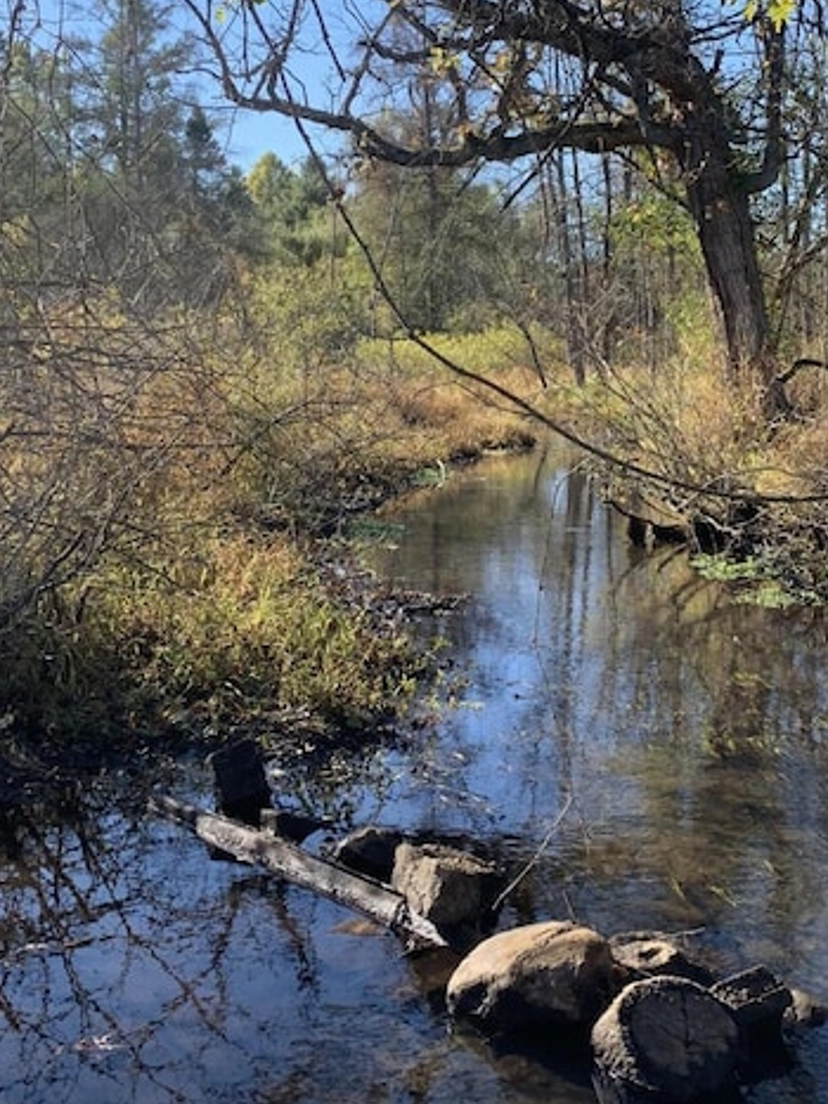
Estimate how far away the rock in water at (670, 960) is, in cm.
477.0
